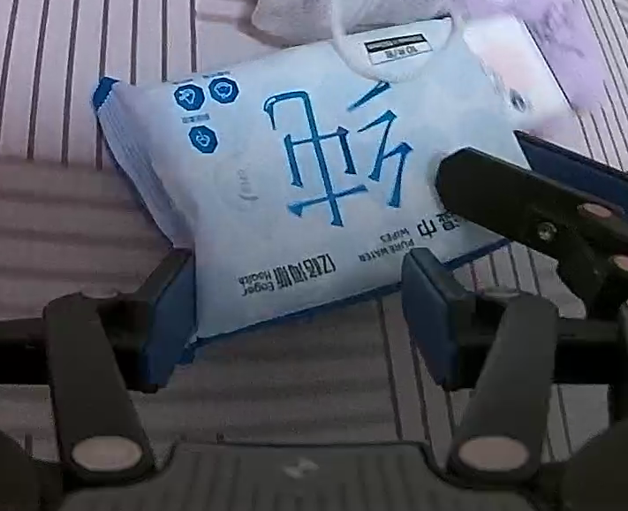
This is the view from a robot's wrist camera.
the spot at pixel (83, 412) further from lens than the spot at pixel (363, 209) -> No.
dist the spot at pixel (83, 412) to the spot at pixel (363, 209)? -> About 10.9 centimeters.
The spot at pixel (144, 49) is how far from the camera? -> About 19.4 centimeters.
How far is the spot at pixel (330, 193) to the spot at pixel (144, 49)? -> About 8.0 centimeters.
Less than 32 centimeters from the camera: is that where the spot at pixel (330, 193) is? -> Yes.
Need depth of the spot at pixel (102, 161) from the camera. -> About 17.8 centimeters.
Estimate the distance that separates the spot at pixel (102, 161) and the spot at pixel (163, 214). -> About 2.8 centimeters.
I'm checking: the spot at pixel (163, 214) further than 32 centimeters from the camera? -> No.
